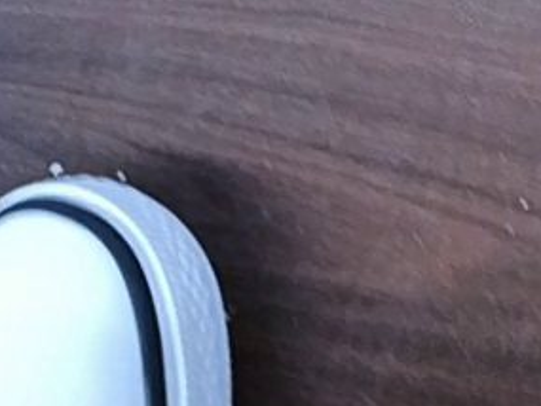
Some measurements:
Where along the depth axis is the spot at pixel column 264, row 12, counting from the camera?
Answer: 174 mm
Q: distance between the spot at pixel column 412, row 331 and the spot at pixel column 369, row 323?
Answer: 10 mm
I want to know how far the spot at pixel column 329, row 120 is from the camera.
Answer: 159 mm
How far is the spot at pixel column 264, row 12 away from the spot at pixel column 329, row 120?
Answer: 39 mm
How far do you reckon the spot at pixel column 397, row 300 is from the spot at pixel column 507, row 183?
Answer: 38 mm
